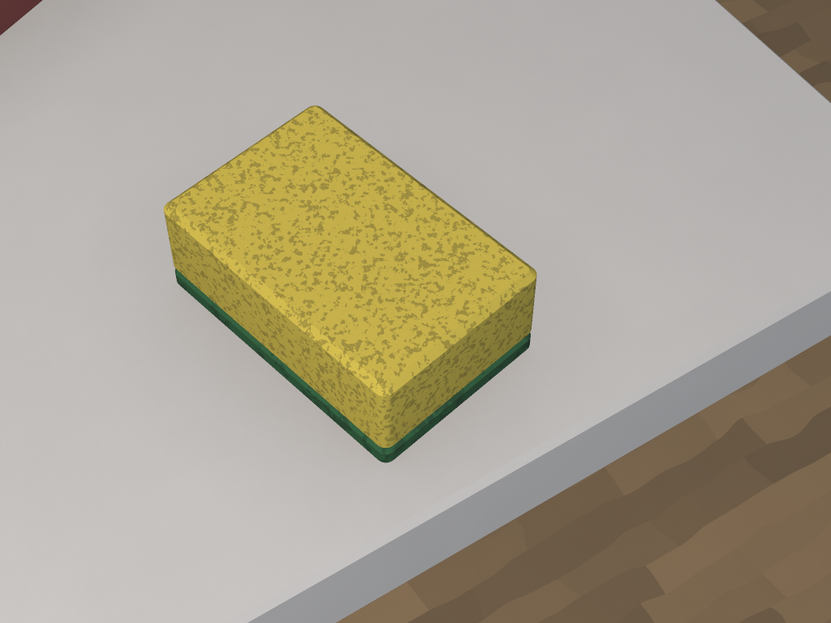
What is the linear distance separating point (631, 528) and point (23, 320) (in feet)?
2.54

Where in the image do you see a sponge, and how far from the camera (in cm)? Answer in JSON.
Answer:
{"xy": [351, 280], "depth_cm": 40.6}

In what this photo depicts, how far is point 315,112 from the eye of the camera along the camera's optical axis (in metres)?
0.44

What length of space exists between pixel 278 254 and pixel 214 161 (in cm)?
7.5

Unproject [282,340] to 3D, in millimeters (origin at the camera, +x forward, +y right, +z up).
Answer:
(412, -34, -7)

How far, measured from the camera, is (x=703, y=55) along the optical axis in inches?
19.78

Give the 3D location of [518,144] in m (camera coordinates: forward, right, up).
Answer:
(0.479, 0.031, 0.050)

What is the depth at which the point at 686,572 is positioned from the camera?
1.13m

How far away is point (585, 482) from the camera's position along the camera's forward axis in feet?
3.86

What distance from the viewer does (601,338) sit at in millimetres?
436

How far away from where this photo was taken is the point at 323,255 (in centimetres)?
41.1

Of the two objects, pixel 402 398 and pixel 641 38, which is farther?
pixel 641 38

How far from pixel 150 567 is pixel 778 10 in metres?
1.21

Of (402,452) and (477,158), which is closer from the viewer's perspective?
(402,452)

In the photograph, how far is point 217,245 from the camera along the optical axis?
413 mm

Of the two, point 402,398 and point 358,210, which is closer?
point 402,398

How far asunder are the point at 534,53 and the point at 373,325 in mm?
143

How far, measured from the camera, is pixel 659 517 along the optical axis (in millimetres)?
1158
